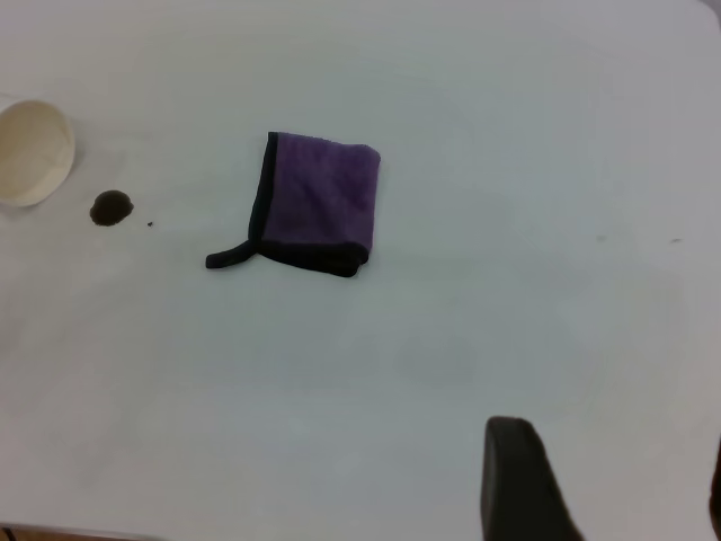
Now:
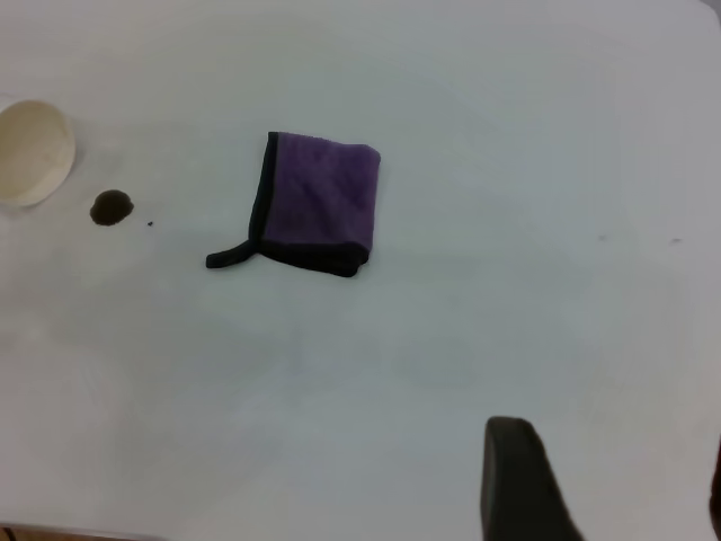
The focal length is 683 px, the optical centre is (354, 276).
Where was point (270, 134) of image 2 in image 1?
[270, 134]
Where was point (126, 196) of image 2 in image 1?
[126, 197]
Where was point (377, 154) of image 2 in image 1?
[377, 155]
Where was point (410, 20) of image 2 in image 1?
[409, 21]
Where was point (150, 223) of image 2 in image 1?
[150, 224]
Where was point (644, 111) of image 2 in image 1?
[643, 111]
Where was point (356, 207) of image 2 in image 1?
[356, 208]
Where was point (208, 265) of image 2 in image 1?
[208, 265]
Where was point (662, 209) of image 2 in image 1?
[661, 209]
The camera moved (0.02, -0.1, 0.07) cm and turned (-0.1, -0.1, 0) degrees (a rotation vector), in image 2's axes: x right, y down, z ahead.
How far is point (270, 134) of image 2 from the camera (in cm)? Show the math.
Same point in image 1: (270, 134)
Lens distortion: small
Corrected for the turn = (270, 134) rotated by (0.1, 0.1, 0) degrees = (271, 133)
Disparity in x = 271 - 270 = 1 px, too small to triangulate
Estimated depth ≈ 61.2 cm
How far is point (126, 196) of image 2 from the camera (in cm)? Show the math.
Same point in image 1: (126, 197)
Lens distortion: small
Corrected for the turn = (126, 197) rotated by (0.1, 0.1, 0) degrees = (127, 196)
Disparity in x = 127 - 126 = 1 px, too small to triangulate
Estimated depth ≈ 58.9 cm
